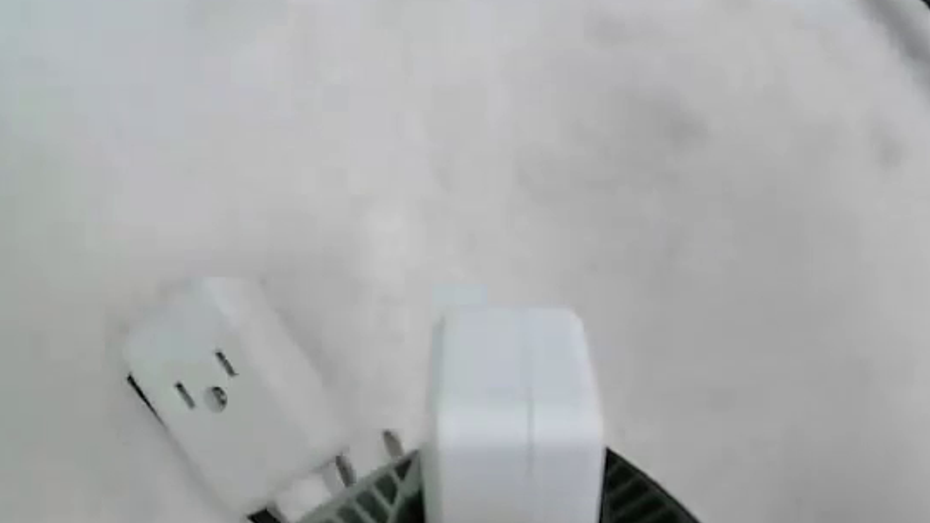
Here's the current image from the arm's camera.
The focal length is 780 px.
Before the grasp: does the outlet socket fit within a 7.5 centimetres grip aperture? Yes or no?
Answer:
Yes.
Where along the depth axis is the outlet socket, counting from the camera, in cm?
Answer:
Around 17 centimetres.
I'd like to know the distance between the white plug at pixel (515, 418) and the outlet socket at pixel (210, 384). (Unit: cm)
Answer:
Around 9 centimetres.
